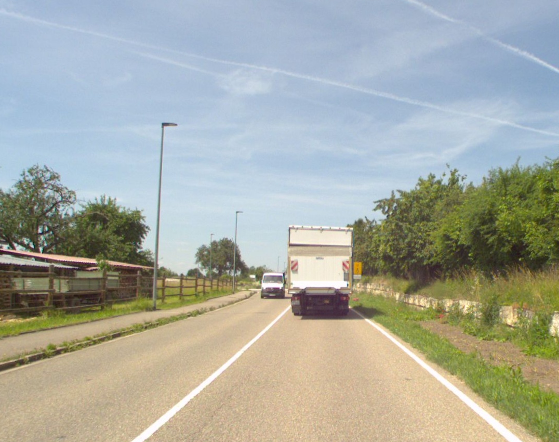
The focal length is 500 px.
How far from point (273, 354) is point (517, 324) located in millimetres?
6631

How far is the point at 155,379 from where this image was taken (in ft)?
25.9

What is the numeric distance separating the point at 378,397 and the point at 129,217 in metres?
42.5

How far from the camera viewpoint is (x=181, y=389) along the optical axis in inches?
278

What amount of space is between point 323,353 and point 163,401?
15.1ft

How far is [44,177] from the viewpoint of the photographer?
39777 mm

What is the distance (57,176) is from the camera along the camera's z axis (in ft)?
130

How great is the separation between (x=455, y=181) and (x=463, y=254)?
1087 centimetres

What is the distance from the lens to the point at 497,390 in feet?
19.8

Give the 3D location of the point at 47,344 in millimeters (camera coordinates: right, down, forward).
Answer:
(-4888, 2649, 11171)

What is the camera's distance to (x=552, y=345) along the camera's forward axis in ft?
32.3

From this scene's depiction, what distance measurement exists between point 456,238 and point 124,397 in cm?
1857

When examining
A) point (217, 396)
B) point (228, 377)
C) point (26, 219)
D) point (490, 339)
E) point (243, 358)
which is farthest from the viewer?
point (26, 219)

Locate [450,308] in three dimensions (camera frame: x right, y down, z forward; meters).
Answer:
(6.43, 3.22, 17.94)

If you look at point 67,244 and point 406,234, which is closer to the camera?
point 406,234

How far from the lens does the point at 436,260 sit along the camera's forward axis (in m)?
25.4

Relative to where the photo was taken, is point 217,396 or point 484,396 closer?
point 484,396

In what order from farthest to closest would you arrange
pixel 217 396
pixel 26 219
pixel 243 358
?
1. pixel 26 219
2. pixel 243 358
3. pixel 217 396

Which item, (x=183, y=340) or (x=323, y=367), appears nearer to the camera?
(x=323, y=367)

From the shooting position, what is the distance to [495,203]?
58.4ft

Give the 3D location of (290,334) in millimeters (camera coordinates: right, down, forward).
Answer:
(375, 3220, 14155)

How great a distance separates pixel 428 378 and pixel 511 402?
1958 mm

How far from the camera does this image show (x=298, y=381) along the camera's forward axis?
24.1 ft
